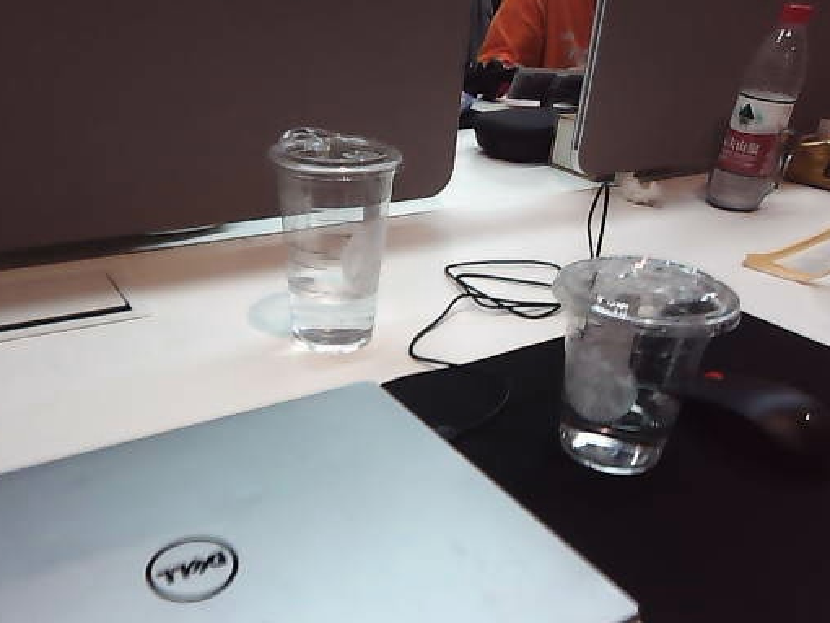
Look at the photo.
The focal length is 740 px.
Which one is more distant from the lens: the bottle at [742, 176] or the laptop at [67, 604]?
The bottle, it's more distant.
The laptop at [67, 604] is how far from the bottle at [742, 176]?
They're about 91.0cm apart.
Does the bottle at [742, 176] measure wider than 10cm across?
no
